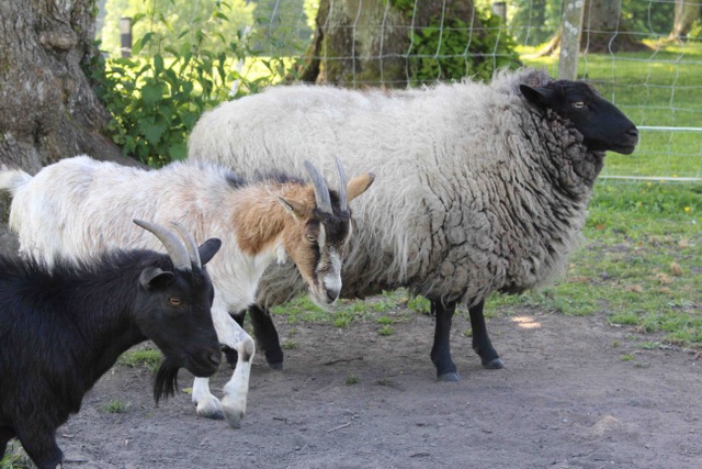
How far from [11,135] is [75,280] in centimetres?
459

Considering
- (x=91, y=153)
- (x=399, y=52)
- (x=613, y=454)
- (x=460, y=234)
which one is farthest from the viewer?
(x=399, y=52)

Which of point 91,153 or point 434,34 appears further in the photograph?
point 434,34

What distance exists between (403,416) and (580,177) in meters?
2.56

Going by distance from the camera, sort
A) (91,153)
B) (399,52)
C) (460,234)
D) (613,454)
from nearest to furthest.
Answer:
(613,454)
(460,234)
(91,153)
(399,52)

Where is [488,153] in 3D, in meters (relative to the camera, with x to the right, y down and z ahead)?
(0.89, -0.52, 11.38)

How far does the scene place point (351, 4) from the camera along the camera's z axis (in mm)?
18780

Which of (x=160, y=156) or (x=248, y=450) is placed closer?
(x=248, y=450)

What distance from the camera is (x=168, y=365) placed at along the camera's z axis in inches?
311

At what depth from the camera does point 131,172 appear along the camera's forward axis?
10.5 m

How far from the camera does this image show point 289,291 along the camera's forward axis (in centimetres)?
1117

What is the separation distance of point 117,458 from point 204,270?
1522 mm

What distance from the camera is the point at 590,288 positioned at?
1442cm

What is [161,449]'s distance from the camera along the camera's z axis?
8.93 m

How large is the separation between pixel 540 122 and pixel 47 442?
5.20 metres

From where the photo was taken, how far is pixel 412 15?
18875mm

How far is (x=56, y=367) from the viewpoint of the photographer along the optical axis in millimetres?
7355

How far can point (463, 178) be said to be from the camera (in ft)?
36.5

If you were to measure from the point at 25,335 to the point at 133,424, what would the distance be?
7.42 ft

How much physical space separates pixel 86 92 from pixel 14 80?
124cm

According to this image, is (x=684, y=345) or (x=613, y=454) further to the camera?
(x=684, y=345)

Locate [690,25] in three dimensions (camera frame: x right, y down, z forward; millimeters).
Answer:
(9052, -5557, 47060)

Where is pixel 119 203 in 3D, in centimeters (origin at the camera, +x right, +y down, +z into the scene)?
(-133, -18, 1012)
